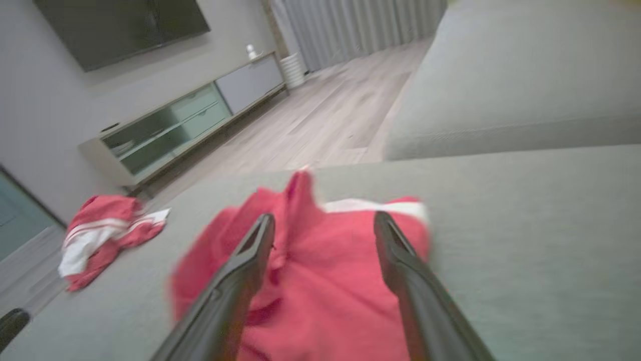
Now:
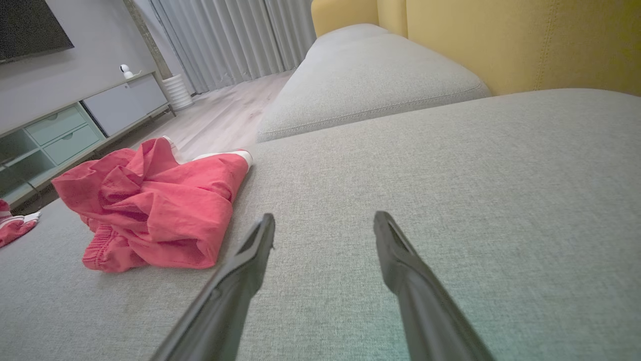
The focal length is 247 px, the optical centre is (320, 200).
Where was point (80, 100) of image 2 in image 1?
[213, 80]
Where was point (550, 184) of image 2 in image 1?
out of view
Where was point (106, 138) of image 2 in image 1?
[232, 116]
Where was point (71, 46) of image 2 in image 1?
[208, 30]
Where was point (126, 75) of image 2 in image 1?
[250, 56]
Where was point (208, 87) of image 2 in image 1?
[320, 64]
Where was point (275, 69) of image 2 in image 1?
[391, 42]
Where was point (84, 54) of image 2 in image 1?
[219, 37]
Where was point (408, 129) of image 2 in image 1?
out of view
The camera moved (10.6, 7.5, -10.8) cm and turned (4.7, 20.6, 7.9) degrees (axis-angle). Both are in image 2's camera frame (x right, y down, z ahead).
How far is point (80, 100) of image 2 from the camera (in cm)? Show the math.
In image 1: (213, 80)
Lens distortion: too large to triangulate
Estimated depth ≈ 179.0 cm
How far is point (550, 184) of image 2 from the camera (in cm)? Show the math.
In image 1: out of view, so can't triangulate
Estimated depth ≈ 18.3 cm
